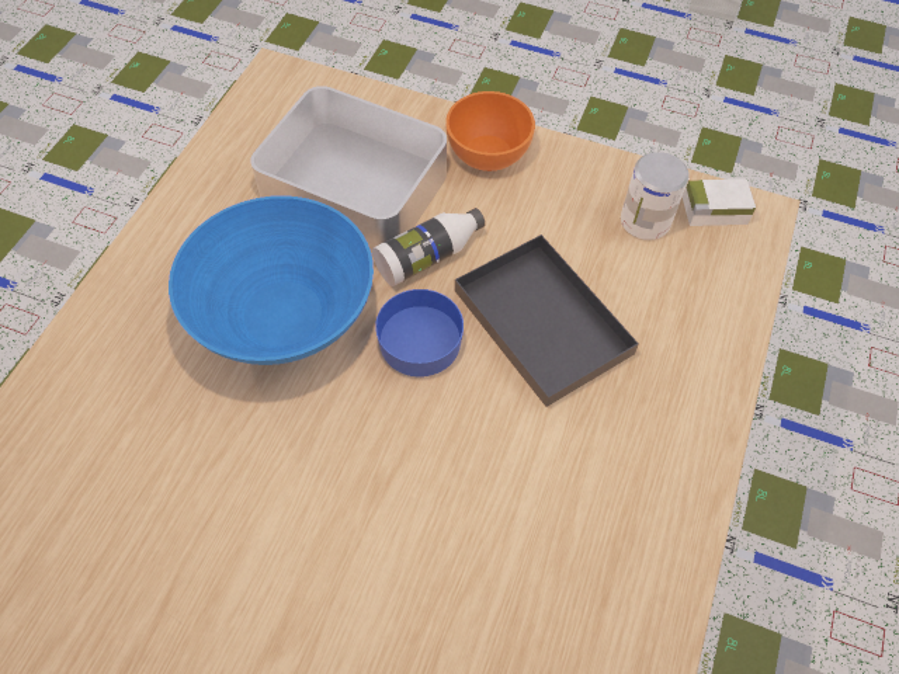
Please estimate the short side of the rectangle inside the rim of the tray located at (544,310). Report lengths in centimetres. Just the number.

14

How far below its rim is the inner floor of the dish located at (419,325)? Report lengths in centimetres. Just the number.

4

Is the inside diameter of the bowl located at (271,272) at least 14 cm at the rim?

yes

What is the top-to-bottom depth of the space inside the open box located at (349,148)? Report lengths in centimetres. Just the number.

7

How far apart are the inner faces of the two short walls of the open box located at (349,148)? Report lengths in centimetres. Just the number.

23

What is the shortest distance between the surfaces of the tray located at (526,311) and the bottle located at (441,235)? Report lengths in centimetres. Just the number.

4

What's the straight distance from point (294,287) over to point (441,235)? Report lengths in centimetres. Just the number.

22

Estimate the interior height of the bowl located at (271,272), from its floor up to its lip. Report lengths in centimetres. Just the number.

9

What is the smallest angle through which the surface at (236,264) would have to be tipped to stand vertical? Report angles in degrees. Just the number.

44

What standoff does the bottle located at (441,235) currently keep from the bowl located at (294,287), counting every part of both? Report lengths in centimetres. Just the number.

3

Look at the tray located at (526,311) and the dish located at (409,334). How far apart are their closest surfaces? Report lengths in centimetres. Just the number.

3

